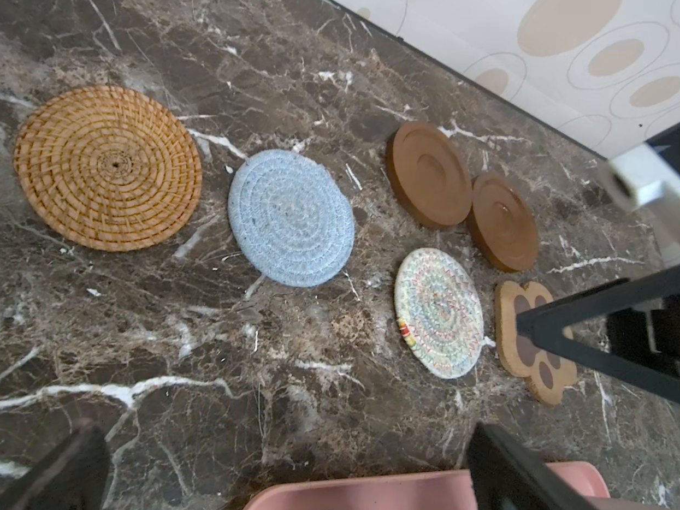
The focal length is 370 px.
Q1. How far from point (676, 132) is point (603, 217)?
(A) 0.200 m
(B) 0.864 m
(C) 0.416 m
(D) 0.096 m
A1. (C)

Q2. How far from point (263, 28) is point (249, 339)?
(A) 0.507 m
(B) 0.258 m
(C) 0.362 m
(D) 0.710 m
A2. (B)

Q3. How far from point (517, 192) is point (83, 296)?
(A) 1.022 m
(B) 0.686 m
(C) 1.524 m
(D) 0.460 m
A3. (D)

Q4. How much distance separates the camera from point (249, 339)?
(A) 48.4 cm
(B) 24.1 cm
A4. (B)

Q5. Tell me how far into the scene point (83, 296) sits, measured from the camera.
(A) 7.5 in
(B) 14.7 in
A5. (A)

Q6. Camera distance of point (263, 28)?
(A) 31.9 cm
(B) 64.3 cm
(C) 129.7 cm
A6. (A)

